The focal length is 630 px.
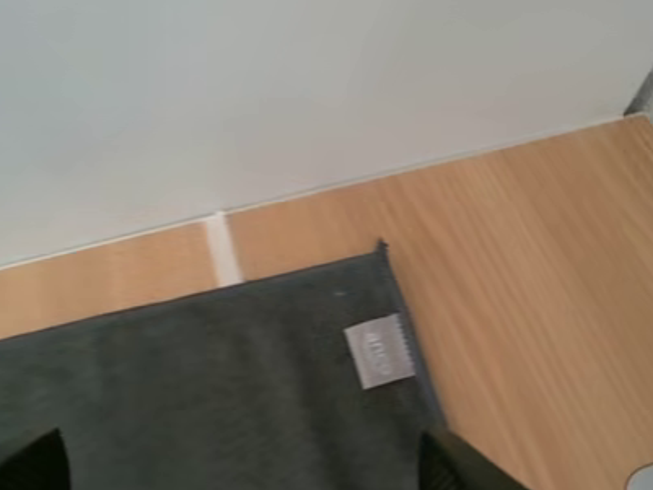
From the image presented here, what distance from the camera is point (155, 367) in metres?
0.280

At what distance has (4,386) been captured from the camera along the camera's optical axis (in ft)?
0.894

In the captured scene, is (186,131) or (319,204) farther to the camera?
(319,204)

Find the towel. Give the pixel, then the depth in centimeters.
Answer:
(163, 441), 26.4 centimeters

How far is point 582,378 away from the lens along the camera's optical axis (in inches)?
11.35

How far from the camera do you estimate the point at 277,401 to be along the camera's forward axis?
0.903 ft

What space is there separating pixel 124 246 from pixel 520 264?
0.196 meters

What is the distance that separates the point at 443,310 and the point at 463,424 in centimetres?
5.5

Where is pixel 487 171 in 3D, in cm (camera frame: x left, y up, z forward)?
(-8.6, 3.9, 34.1)

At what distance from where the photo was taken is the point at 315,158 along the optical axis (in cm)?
32.4

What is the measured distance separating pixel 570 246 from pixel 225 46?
0.195 m

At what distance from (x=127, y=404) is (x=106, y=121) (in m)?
0.121

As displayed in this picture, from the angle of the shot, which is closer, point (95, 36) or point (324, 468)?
point (95, 36)

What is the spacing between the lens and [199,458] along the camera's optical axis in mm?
262

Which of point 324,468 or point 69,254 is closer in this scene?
point 324,468

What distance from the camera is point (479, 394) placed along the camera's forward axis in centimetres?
28.2

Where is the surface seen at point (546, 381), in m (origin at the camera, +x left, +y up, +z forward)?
(-0.101, -0.063, 0.287)

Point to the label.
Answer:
[380,350]

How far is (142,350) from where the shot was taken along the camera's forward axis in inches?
11.16
